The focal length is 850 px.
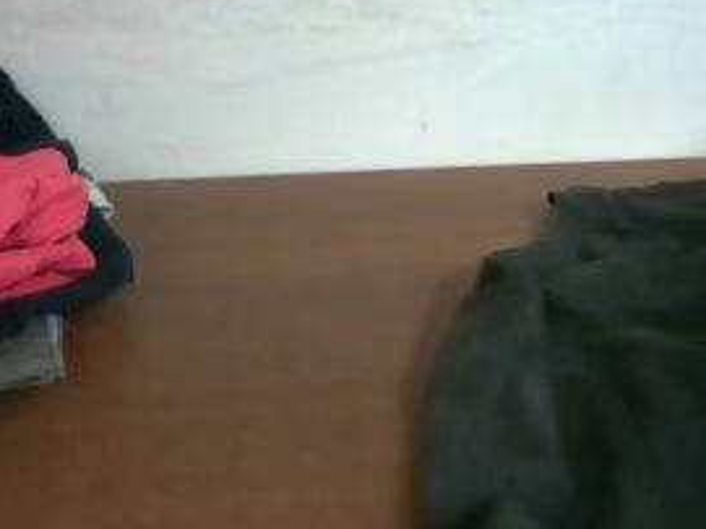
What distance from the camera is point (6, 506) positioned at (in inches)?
13.29

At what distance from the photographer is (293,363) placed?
1.390ft

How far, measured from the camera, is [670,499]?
1.120 feet

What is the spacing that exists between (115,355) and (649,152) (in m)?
0.441

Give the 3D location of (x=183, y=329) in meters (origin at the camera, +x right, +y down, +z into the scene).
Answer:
(-0.089, 0.034, 0.450)

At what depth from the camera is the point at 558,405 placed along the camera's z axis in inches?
15.46

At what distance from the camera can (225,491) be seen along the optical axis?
345 mm

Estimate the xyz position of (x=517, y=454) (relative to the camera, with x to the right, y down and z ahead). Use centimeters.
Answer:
(7.1, 8.2, 36.4)

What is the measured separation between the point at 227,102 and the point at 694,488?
0.403 meters

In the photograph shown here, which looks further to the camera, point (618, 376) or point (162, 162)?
point (162, 162)

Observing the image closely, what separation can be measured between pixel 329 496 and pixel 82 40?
37.8cm

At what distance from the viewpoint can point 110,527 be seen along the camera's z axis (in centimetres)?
32.8

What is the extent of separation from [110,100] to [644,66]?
1.274 ft

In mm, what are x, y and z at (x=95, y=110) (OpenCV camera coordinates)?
(-180, -108, 597)

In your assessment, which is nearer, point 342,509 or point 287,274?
point 342,509

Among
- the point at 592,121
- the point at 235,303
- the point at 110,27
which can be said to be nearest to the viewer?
the point at 235,303

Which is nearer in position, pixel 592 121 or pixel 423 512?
pixel 423 512

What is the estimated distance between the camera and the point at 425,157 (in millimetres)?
640

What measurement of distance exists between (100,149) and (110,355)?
23.1 centimetres

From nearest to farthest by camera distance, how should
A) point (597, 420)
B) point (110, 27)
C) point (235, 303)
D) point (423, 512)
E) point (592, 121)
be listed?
point (423, 512) < point (597, 420) < point (235, 303) < point (110, 27) < point (592, 121)

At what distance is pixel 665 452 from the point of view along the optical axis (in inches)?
14.34

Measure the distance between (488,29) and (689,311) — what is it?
0.824ft

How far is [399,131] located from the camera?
2.060 feet
